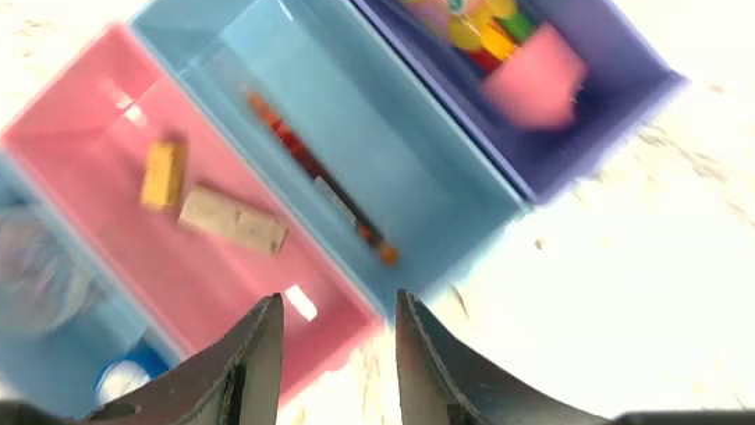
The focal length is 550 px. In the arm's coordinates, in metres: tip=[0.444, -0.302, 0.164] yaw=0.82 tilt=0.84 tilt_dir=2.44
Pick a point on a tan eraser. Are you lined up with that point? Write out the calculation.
Tan eraser: at (213, 212)
Where the gripper would land if lowered straight down: (351, 277)
Error right in the picture ≈ -0.073 m
Error up in the picture ≈ 0.027 m
Picture right, in the arm's axes = (cos(yaw), sin(yaw)) = (cos(0.82), sin(0.82)) = (0.682, 0.731)
Picture up, in the arm's axes = (-sin(yaw), cos(yaw)) = (-0.731, 0.682)
Move = error right * picture right + error up * picture up = -0.073 * (0.682, 0.731) + 0.027 * (-0.731, 0.682) = (-0.070, -0.035) m
Target = tip + move = (0.444, -0.302) + (-0.070, -0.035) = (0.374, -0.337) m
Length of the move = sqrt((-0.070)^2 + (-0.035)^2) = 0.078 m
Lined up (within 0.02 m)? 0.078 >= 0.02, so no
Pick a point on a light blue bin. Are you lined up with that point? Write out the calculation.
Light blue bin: at (250, 14)
Where the gripper would land if lowered straight down: (351, 277)
Error right in the picture ≈ -0.056 m
Error up in the picture ≈ 0.131 m
Picture right, in the arm's axes = (cos(yaw), sin(yaw)) = (cos(0.82), sin(0.82)) = (0.682, 0.731)
Picture up, in the arm's axes = (-sin(yaw), cos(yaw)) = (-0.731, 0.682)
Move = error right * picture right + error up * picture up = -0.056 * (0.682, 0.731) + 0.131 * (-0.731, 0.682) = (-0.134, 0.048) m
Target = tip + move = (0.444, -0.302) + (-0.134, 0.048) = (0.310, -0.254) m
Length of the move = sqrt((-0.134)^2 + 0.048^2) = 0.142 m
Lined up (within 0.02 m)? 0.142 >= 0.02, so no
